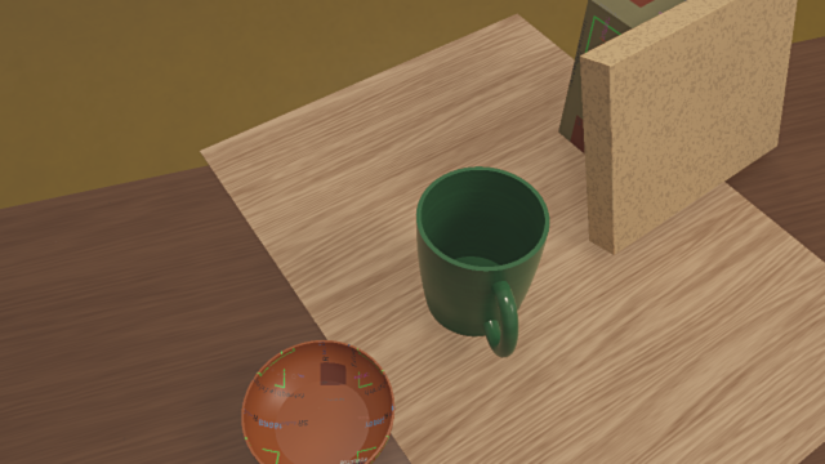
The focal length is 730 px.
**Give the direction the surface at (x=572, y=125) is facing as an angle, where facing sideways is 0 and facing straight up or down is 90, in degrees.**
0

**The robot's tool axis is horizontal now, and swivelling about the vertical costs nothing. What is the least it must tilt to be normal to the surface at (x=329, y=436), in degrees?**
90

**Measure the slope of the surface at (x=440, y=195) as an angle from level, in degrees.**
89

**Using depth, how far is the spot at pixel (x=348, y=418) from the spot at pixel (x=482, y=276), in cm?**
11.9

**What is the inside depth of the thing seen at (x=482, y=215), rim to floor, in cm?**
8.2

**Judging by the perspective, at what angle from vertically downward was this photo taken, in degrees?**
37

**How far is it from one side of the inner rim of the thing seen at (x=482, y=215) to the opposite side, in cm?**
7.2

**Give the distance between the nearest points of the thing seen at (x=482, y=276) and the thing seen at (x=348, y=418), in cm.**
5.3

